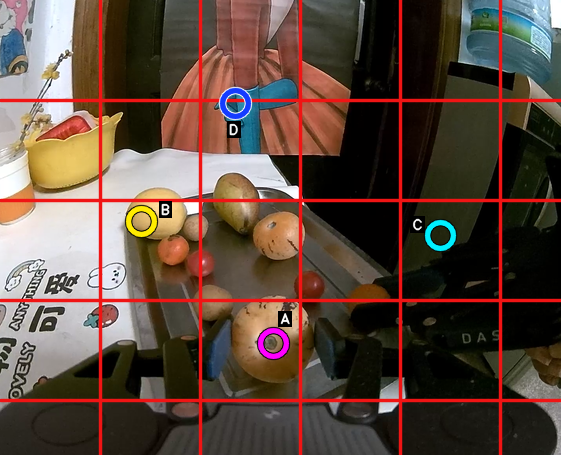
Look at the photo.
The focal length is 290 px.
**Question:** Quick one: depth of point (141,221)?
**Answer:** 268 millimetres.

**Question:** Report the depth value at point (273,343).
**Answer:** 141 millimetres.

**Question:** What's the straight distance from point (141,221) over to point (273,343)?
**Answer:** 197 millimetres.

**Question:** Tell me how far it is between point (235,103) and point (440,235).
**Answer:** 695 millimetres.

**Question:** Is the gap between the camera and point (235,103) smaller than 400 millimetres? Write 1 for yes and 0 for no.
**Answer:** 0

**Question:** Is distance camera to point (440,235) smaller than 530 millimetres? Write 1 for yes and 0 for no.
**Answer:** 0

